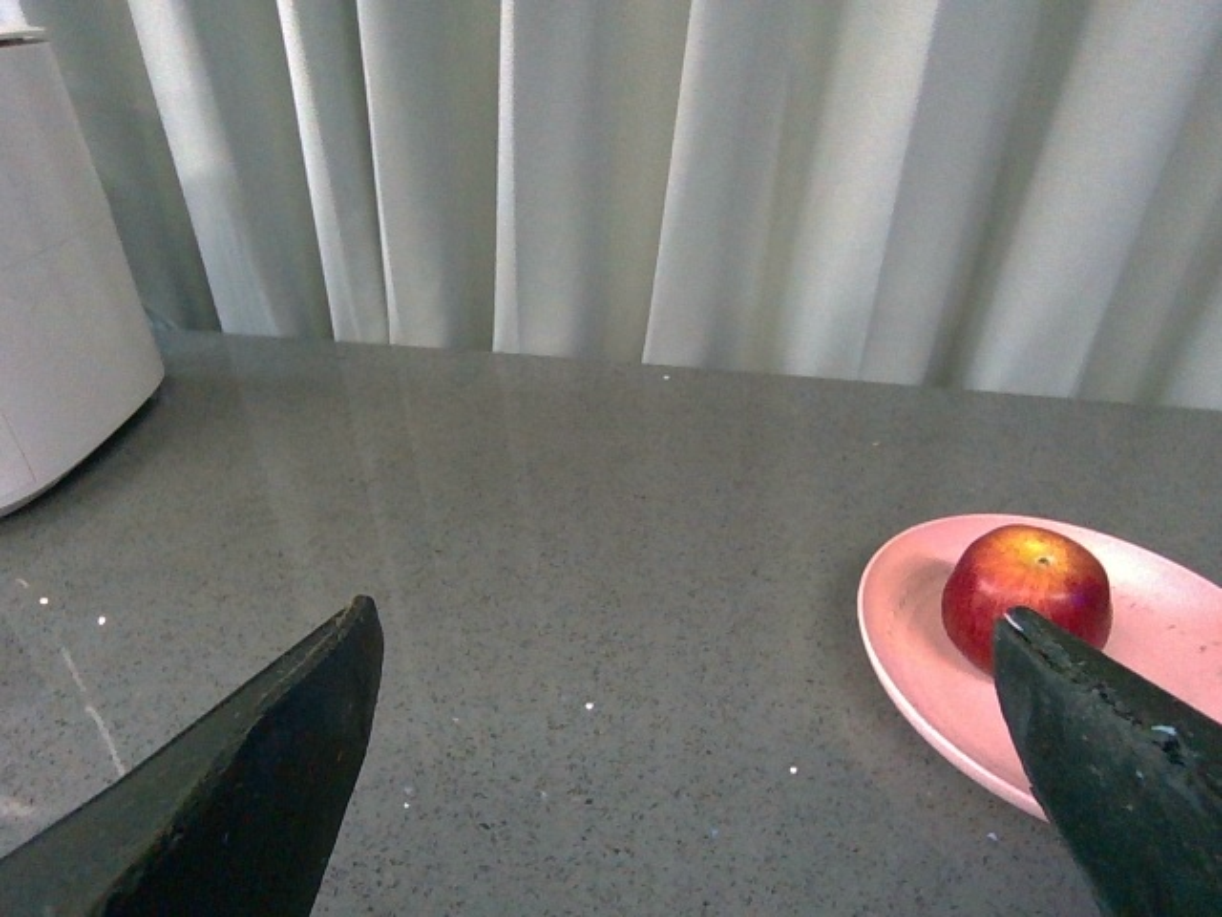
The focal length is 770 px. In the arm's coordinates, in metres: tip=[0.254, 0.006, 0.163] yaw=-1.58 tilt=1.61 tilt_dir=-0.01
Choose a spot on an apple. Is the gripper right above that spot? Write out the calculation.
Apple: pixel (1020, 564)
Going straight down, the gripper lands: below the picture
Error right in the picture ≈ 0.199 m
Error up in the picture ≈ 0.231 m
Picture right, in the arm's axes = (cos(yaw), sin(yaw)) = (cos(-1.58), sin(-1.58)) = (-0.009, -1.000)
Picture up, in the arm's axes = (-sin(yaw), cos(yaw)) = (1.000, -0.009)
Move = error right × picture right + error up × picture up = 0.199 × (-0.009, -1.000) + 0.231 × (1.000, -0.009) = (0.229, -0.201) m
New position = tip + move = (0.254, 0.006) + (0.229, -0.201) = (0.483, -0.195) m
Distance to move = √(0.229² + (-0.201)²) = 0.305 m
Lined up (within 0.02 m)? 0.305 ≥ 0.02, so no
